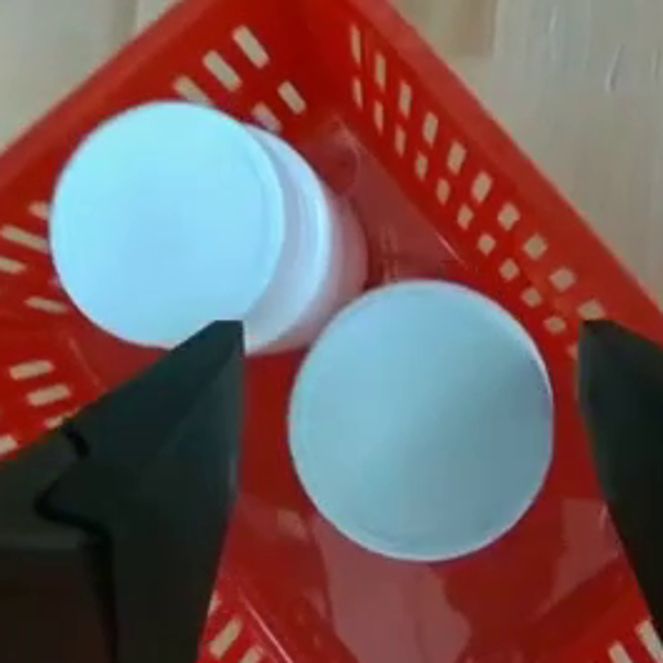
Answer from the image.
Hey, how wide's the white cap at column 421, row 394? Tell me briefly. Edge to edge, the white cap at column 421, row 394 spans 3.5 cm.
Say the depth of the white cap at column 421, row 394. Tell me briefly. Looking through the camera, the white cap at column 421, row 394 is about 10.9 cm away.
